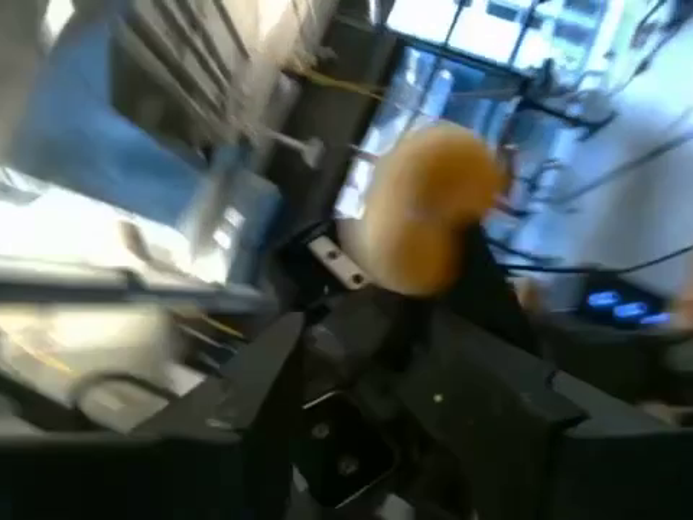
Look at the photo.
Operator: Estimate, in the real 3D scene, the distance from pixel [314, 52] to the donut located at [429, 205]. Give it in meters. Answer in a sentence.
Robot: The Euclidean distance from pixel [314, 52] to the donut located at [429, 205] measures 4.811 meters.
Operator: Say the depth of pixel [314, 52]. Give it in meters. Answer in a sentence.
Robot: Seen from the camera, pixel [314, 52] lies at a depth of 4.512 meters.
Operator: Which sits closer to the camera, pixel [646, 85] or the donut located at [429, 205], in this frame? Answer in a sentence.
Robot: In this photo, of pixel [646, 85] and the donut located at [429, 205], the one closer to the camera is the donut located at [429, 205].
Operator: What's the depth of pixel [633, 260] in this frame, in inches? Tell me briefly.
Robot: The camera sees pixel [633, 260] at a depth of 107.5 inches.
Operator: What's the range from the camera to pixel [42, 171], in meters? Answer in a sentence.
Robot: Relative to the camera, pixel [42, 171] sits at a depth of 1.929 meters.
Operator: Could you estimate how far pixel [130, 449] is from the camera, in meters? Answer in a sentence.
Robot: Seen from the camera, pixel [130, 449] lies at a depth of 0.034 meters.
